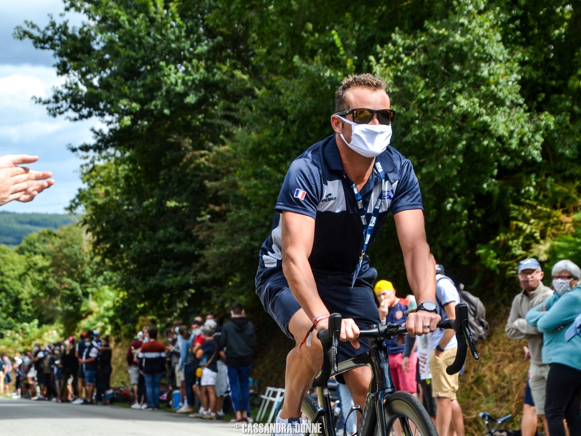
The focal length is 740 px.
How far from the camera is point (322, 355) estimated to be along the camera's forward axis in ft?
13.3

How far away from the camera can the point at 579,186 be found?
1310cm

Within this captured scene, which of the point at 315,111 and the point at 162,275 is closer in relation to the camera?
the point at 315,111

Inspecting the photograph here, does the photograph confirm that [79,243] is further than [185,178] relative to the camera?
Yes

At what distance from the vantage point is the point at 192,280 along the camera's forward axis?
23108mm

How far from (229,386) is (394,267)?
4.30m

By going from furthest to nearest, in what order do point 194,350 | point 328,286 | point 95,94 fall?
point 95,94, point 194,350, point 328,286

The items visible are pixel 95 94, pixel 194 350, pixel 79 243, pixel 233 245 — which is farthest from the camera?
pixel 79 243

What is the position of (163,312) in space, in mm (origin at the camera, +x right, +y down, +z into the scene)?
(-4559, 3398, 26443)

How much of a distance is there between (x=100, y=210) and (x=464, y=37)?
1823cm

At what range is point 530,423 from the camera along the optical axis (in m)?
8.08

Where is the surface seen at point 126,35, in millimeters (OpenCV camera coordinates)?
(-5237, -5802, 23509)

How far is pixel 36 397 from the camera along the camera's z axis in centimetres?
3260

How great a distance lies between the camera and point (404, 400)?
346 centimetres

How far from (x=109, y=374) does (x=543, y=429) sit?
619 inches

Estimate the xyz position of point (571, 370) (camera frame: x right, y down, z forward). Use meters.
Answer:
(2.68, 1.46, 7.11)

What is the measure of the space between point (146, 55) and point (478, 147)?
46.0ft

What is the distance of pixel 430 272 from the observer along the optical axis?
3970mm

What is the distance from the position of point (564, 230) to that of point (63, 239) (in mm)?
46854

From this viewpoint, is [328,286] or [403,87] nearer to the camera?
[328,286]

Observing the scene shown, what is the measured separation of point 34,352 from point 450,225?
81.6ft

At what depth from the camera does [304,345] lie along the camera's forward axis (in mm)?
4080

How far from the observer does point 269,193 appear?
16338 mm
